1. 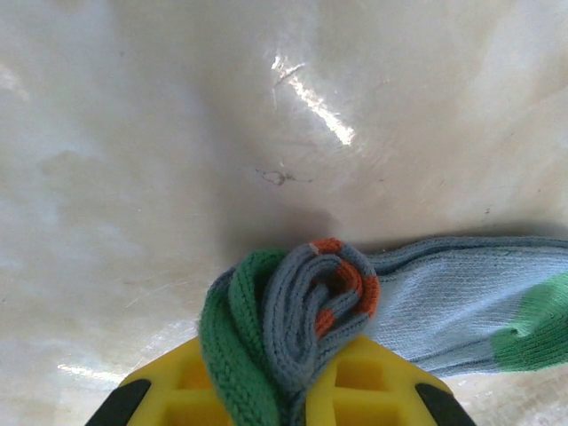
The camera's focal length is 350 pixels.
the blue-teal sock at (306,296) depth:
8.2cm
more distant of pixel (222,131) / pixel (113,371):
Pixel (113,371)
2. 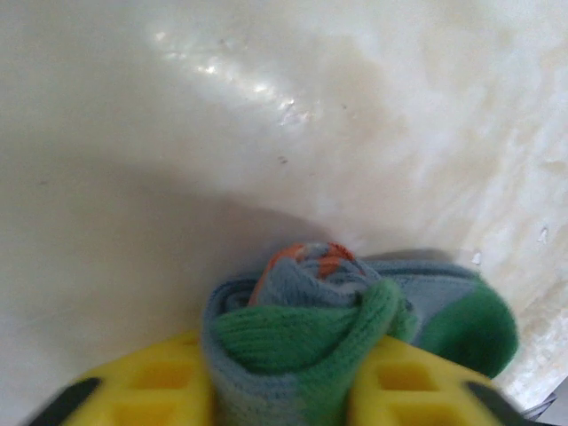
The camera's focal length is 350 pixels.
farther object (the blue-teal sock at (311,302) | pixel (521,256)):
Pixel (521,256)
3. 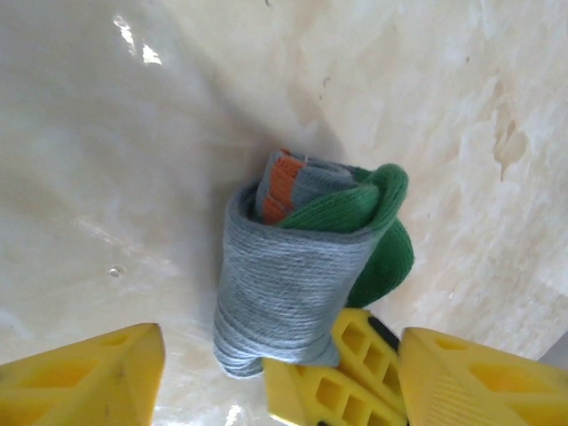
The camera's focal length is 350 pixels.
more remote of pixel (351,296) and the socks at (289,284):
Pixel (351,296)
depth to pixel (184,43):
10.2cm
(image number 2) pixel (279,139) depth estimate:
7.1cm
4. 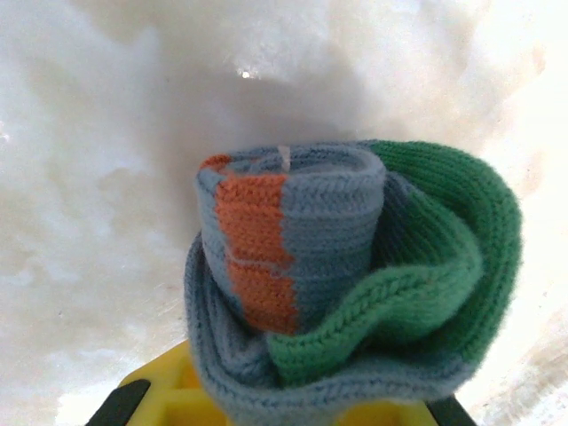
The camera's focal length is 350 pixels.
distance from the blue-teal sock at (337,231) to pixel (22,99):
6.0cm
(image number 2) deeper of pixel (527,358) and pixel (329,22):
Pixel (527,358)
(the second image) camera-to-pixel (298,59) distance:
6.5cm
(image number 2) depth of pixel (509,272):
17.3cm
